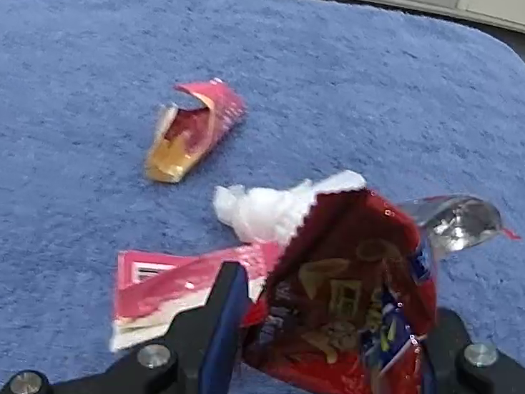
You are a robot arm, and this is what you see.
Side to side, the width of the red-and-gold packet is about three centimetres.
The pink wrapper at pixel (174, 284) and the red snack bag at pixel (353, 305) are eight centimetres apart.
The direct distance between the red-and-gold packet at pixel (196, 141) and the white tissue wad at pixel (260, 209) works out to six centimetres.
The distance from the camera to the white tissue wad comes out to twenty centimetres.
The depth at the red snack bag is ten centimetres.
